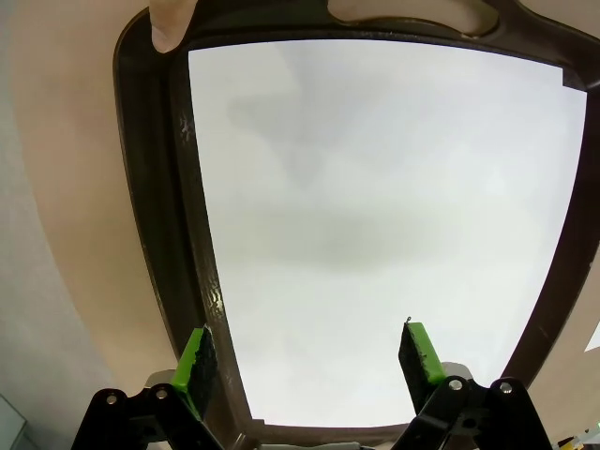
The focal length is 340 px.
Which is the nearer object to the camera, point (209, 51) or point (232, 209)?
point (209, 51)

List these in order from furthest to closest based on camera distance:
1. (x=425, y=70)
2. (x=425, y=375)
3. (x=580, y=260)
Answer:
(x=580, y=260), (x=425, y=70), (x=425, y=375)

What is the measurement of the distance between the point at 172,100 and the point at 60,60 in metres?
0.089

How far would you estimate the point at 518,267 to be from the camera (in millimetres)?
199

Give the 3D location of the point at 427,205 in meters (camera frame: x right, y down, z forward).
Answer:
(0.074, -0.010, 0.183)

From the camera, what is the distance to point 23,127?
17.5 cm

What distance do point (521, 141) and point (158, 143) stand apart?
0.205m

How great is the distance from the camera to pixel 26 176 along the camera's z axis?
0.194 m

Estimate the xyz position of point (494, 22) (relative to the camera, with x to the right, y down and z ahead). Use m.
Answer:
(0.099, -0.102, 0.128)

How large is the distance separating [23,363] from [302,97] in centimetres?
50.7

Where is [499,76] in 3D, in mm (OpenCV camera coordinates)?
(109, -80, 148)

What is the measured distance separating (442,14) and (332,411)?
0.308 m

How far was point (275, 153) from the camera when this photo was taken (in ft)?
0.571

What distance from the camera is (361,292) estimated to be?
0.692 ft

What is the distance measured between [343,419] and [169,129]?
281 millimetres

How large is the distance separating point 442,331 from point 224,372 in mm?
174

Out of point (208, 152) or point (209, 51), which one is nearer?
point (209, 51)

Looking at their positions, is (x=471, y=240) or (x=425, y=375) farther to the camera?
(x=471, y=240)

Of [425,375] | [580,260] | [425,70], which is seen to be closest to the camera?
[425,375]

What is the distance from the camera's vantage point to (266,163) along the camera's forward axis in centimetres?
17.7

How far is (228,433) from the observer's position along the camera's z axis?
284 mm

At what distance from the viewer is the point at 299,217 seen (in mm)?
189

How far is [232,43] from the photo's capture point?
0.150 meters
